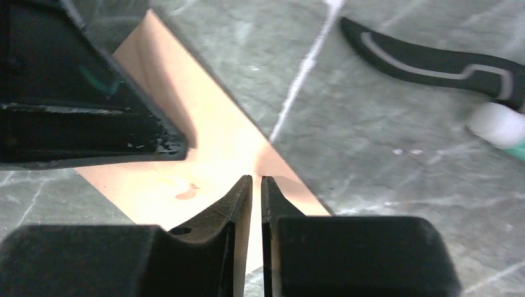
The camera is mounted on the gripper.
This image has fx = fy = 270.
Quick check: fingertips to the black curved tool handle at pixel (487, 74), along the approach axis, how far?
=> 2.6 centimeters
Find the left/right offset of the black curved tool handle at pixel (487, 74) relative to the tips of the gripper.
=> Right: 11.0 centimeters
